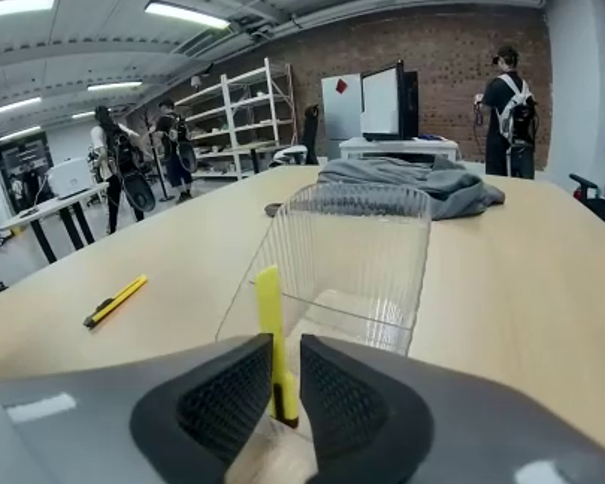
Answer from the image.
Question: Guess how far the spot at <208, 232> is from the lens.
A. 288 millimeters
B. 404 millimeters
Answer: B

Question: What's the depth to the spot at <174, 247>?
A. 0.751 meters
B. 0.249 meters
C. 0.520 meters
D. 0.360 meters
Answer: D

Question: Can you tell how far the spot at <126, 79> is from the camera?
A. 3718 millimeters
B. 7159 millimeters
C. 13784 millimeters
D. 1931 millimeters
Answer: A

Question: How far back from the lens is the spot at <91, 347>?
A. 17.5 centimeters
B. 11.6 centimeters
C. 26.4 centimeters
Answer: A

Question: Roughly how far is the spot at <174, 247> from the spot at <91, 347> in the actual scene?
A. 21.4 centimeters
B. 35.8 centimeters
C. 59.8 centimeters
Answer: A

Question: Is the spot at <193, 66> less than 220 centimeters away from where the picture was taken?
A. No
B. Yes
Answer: A

